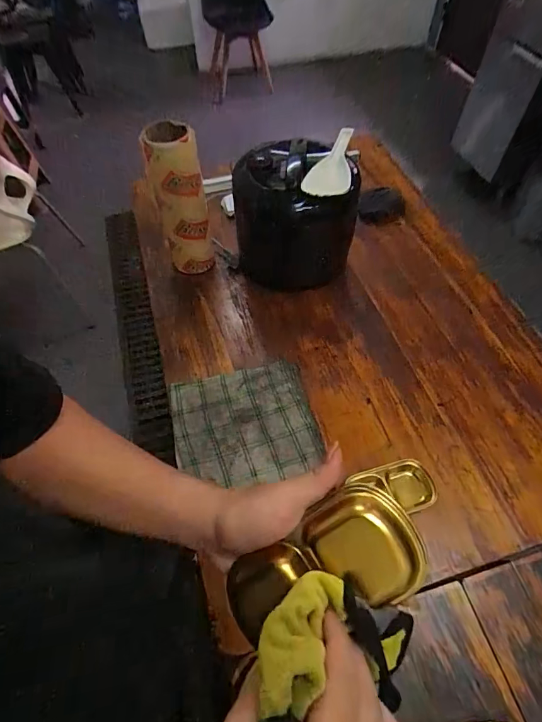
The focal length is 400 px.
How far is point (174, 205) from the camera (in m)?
0.84
